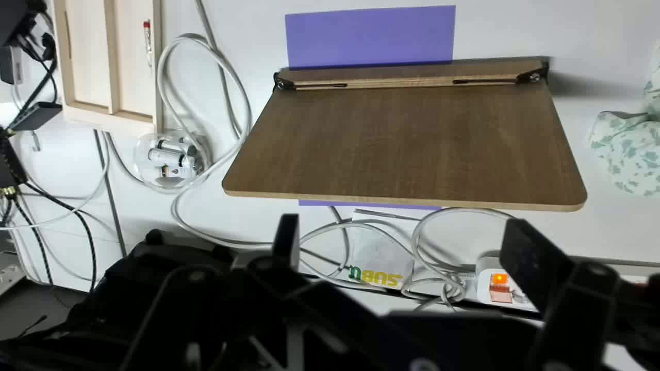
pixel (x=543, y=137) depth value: 43.8 centimetres
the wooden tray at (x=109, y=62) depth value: 68.1 centimetres
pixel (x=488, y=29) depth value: 54.3 centimetres
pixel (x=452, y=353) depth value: 8.4 centimetres
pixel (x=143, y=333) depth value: 8.6 centimetres
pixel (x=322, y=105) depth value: 56.1 centimetres
